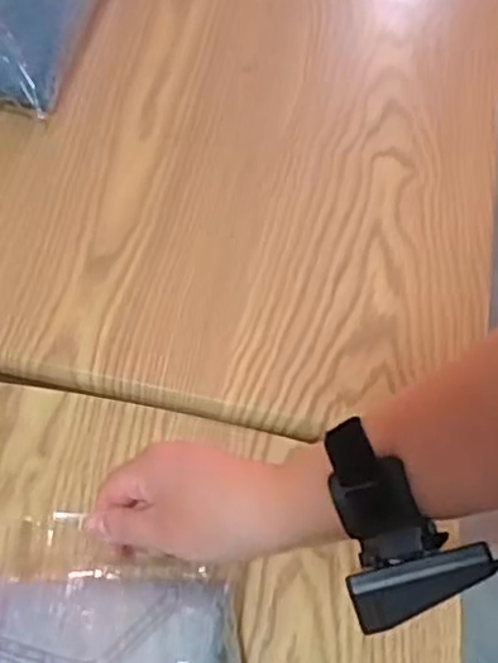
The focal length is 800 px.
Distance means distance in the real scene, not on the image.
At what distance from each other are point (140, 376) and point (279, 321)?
10.4 cm

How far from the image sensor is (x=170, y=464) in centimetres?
42.2

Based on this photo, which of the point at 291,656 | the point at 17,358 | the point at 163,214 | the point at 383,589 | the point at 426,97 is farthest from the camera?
the point at 426,97

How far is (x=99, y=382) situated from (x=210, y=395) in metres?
0.074

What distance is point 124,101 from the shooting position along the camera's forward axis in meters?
0.629

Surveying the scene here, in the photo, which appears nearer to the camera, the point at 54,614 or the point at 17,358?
the point at 54,614

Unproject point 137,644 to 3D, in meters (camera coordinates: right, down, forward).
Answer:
(-0.057, 0.159, 0.396)

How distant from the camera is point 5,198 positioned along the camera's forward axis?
589 millimetres

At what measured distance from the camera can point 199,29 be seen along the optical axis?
68.3 centimetres

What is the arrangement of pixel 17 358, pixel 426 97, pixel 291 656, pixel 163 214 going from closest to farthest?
1. pixel 291 656
2. pixel 17 358
3. pixel 163 214
4. pixel 426 97

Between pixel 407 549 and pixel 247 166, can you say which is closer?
pixel 407 549

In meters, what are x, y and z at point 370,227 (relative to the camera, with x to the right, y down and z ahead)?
(0.088, -0.076, 0.606)

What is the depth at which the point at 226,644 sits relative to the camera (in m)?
0.418

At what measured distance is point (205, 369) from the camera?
52.7 centimetres

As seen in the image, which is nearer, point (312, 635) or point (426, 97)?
point (312, 635)

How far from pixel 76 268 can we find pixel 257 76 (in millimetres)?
236

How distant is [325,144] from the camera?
0.643 meters

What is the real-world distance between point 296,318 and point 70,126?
23.9 centimetres

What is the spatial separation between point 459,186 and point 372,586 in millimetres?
350

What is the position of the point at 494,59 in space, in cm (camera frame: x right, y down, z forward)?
(20.9, -23.3, 72.6)

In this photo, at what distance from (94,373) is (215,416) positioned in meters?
0.085

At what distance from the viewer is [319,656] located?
44.9cm

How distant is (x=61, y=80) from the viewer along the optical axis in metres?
0.618
